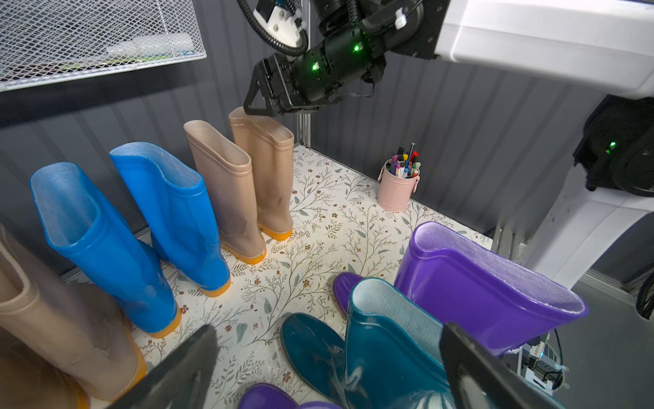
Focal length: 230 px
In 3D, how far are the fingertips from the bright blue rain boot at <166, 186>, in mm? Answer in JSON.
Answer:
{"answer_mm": 299}
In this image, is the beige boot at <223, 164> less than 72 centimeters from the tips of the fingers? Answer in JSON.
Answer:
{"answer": true}
